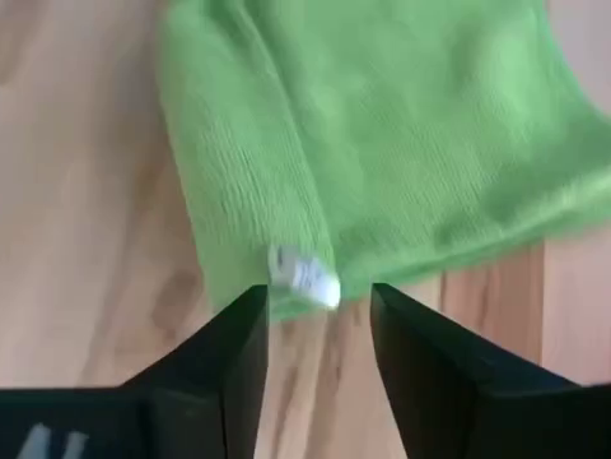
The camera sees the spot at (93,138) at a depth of 8 in.
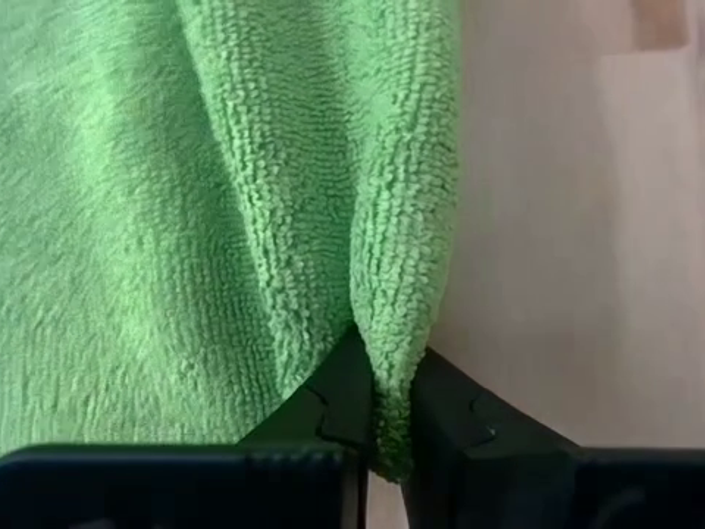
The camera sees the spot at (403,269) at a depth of 3 in.
